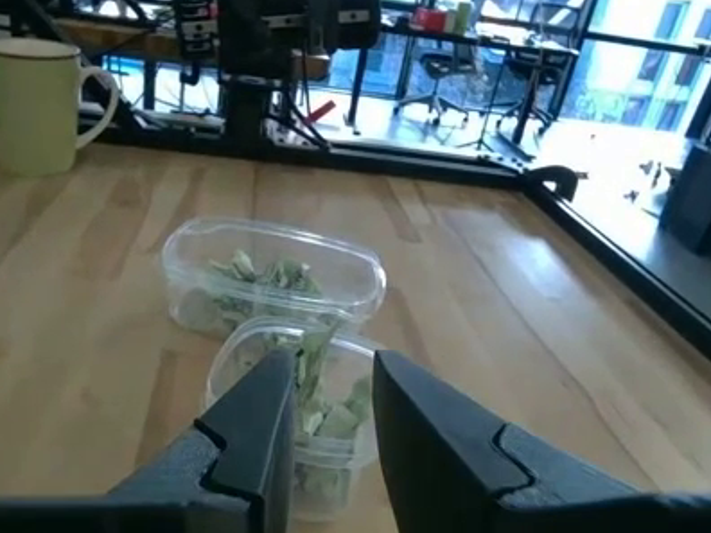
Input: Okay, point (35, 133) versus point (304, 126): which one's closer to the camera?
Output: point (35, 133)
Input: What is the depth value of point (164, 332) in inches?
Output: 14.4
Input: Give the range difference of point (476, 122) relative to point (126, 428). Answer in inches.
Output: 165.1
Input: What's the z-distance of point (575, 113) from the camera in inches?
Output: 180.9
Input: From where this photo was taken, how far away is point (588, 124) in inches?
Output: 181.7
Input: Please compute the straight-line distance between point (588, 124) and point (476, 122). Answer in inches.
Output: 33.6
